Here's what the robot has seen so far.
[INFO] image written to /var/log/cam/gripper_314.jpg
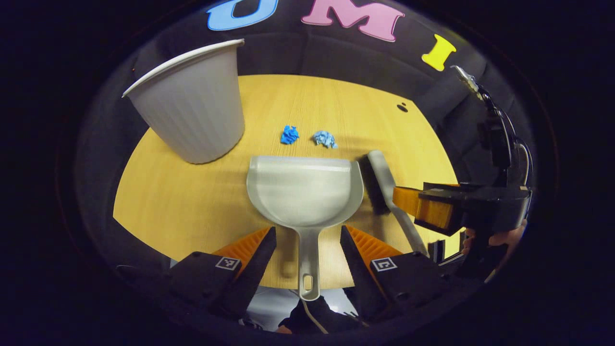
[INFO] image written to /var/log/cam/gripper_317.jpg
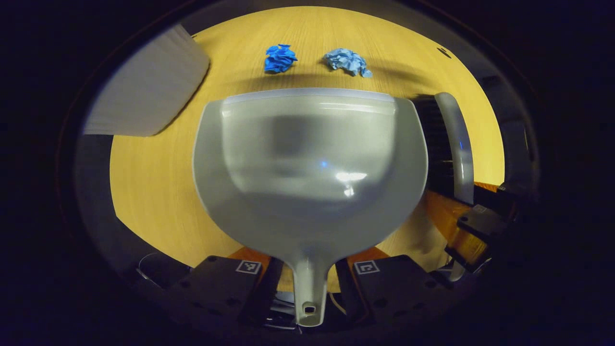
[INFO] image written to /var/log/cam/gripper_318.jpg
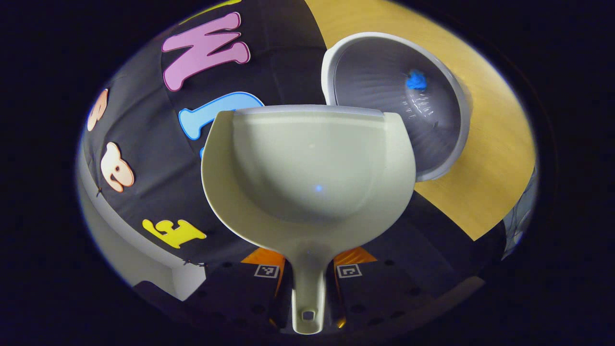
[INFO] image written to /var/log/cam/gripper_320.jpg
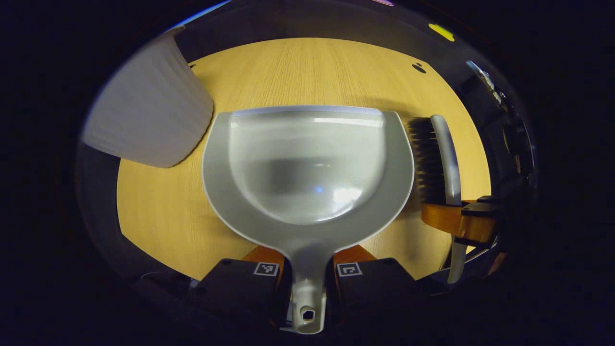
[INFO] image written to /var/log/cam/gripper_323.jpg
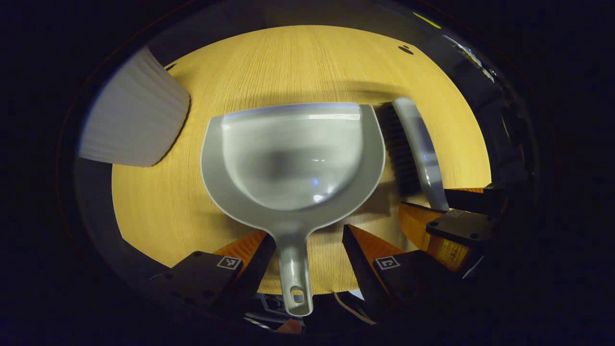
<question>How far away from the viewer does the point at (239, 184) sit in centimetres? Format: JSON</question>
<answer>{"answer_cm": 13.8}</answer>
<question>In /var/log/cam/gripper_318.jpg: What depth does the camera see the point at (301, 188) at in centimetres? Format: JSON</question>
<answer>{"answer_cm": 16.6}</answer>
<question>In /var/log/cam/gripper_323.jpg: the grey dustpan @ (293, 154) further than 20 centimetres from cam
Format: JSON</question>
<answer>{"answer": false}</answer>
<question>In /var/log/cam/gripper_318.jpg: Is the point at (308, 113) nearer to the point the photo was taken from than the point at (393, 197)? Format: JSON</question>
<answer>{"answer": false}</answer>
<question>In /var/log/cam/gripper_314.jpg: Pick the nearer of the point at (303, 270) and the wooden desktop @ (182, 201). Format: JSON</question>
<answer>{"answer": "point at (303, 270)"}</answer>
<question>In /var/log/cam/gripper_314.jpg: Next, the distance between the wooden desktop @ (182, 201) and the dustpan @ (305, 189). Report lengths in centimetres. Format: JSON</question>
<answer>{"answer_cm": 25.7}</answer>
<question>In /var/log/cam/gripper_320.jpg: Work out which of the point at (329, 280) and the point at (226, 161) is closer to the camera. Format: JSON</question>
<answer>{"answer": "point at (329, 280)"}</answer>
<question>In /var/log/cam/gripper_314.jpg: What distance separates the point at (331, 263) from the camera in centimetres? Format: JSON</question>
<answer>{"answer_cm": 21.2}</answer>
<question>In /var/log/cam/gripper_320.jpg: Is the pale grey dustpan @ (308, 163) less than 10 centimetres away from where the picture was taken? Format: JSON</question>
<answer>{"answer": false}</answer>
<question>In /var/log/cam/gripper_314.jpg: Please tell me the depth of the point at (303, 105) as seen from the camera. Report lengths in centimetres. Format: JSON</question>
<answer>{"answer_cm": 39.5}</answer>
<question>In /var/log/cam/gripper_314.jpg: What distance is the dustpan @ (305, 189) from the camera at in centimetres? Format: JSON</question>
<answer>{"answer_cm": 26.9}</answer>
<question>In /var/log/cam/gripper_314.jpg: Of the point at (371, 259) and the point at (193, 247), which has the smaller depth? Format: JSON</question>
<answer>{"answer": "point at (371, 259)"}</answer>
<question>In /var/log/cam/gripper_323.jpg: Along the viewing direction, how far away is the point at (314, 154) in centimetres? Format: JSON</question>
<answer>{"answer_cm": 14.2}</answer>
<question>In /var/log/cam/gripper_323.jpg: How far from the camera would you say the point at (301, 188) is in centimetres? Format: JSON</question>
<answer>{"answer_cm": 14.1}</answer>
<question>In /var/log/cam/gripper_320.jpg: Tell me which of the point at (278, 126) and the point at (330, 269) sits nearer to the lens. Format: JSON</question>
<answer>{"answer": "point at (330, 269)"}</answer>
